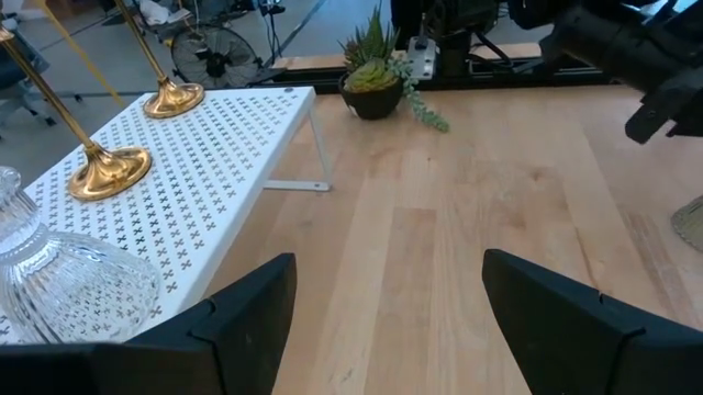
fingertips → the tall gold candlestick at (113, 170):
27 centimeters
